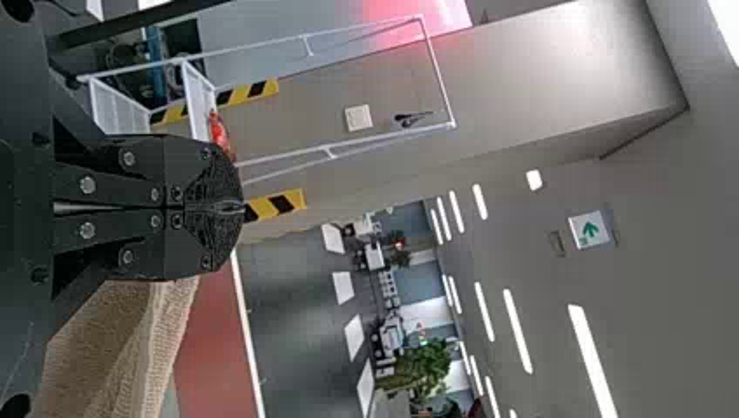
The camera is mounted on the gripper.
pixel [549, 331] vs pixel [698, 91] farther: Pixel [549, 331]
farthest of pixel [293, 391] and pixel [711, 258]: Pixel [293, 391]
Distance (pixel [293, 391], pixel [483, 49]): 3.1 meters
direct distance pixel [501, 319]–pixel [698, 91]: 5.7 meters
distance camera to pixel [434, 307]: 9.9 meters
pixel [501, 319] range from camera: 6.7 meters
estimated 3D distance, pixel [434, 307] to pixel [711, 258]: 8.4 meters
